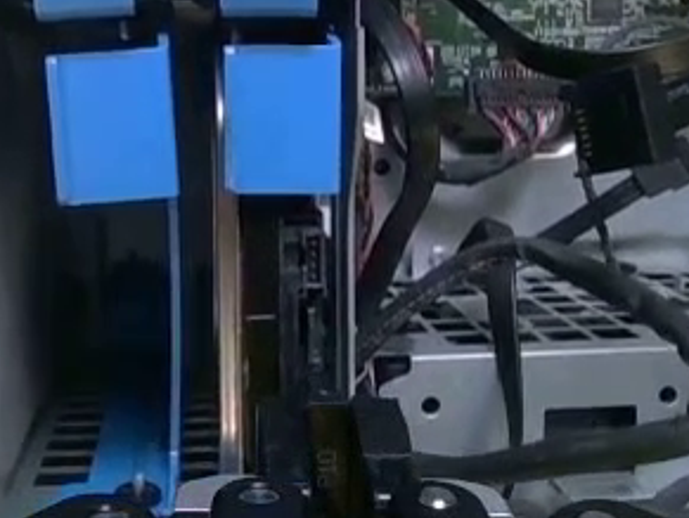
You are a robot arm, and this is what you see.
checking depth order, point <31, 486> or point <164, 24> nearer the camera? point <164, 24>
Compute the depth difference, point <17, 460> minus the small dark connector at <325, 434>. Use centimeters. 5.4
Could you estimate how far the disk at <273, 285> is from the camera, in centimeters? 17.3
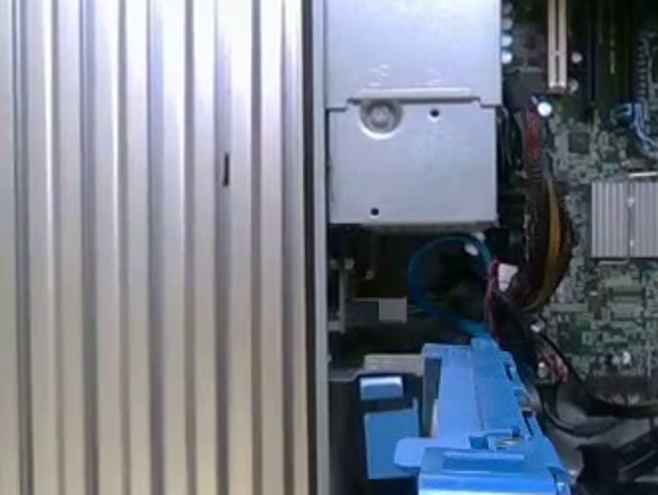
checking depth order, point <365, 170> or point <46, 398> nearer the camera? point <365, 170>
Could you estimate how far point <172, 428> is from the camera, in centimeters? 46.7
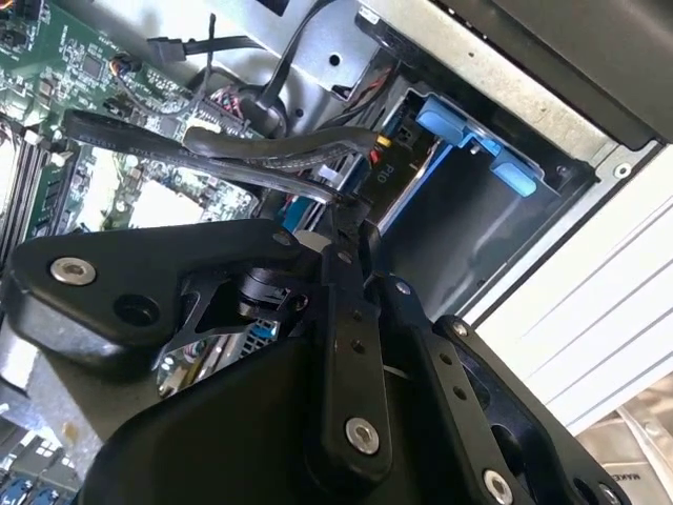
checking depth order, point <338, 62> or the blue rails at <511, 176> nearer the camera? blue rails at <511, 176>
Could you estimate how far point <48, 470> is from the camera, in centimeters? 31.7
